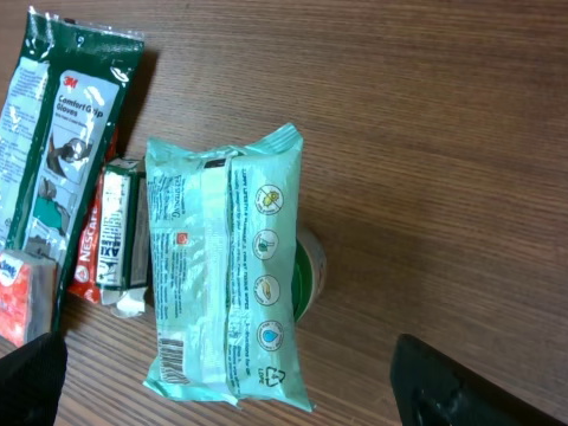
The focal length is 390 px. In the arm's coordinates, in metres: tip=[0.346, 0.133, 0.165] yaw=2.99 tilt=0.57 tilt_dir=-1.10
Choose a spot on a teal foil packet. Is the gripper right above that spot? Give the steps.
Teal foil packet: at (226, 272)
Where the gripper would land: (289, 298)
Gap right in the picture ≈ -0.027 m
Gap up in the picture ≈ 0.010 m
Picture right, in the arm's axes = (cos(yaw), sin(yaw)) = (cos(2.99), sin(2.99)) = (-0.989, 0.151)
Picture up, in the arm's axes = (-sin(yaw), cos(yaw)) = (-0.151, -0.989)
Move = gap right × picture right + gap up × picture up = -0.027 × (-0.989, 0.151) + 0.010 × (-0.151, -0.989) = (0.025, -0.014) m
Target = tip + move = (0.346, 0.133) + (0.025, -0.014) = (0.371, 0.119) m
Length of the move = √(0.025² + (-0.014)²) = 0.029 m
Lined up (within 0.02 m)? 0.029 ≥ 0.02, so no
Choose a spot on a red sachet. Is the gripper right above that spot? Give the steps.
Red sachet: at (92, 247)
Where the gripper would land: (289, 298)
Gap right in the picture ≈ -0.183 m
Gap up in the picture ≈ 0.011 m
Picture right, in the arm's axes = (cos(yaw), sin(yaw)) = (cos(2.99), sin(2.99)) = (-0.989, 0.151)
Picture up, in the arm's axes = (-sin(yaw), cos(yaw)) = (-0.151, -0.989)
Move = gap right × picture right + gap up × picture up = -0.183 × (-0.989, 0.151) + 0.011 × (-0.151, -0.989) = (0.179, -0.039) m
Target = tip + move = (0.346, 0.133) + (0.179, -0.039) = (0.525, 0.094) m
Length of the move = √(0.179² + (-0.039)²) = 0.183 m
Lined up (within 0.02 m)? 0.183 ≥ 0.02, so no
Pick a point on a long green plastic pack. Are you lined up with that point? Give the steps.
Long green plastic pack: at (56, 155)
Where the gripper would land: (289, 298)
Gap right in the picture ≈ -0.219 m
Gap up in the picture ≈ 0.088 m
Picture right, in the arm's axes = (cos(yaw), sin(yaw)) = (cos(2.99), sin(2.99)) = (-0.989, 0.151)
Picture up, in the arm's axes = (-sin(yaw), cos(yaw)) = (-0.151, -0.989)
Move = gap right × picture right + gap up × picture up = -0.219 × (-0.989, 0.151) + 0.088 × (-0.151, -0.989) = (0.203, -0.120) m
Target = tip + move = (0.346, 0.133) + (0.203, -0.120) = (0.549, 0.013) m
Length of the move = √(0.203² + (-0.120)²) = 0.236 m
Lined up (within 0.02 m)? 0.236 ≥ 0.02, so no
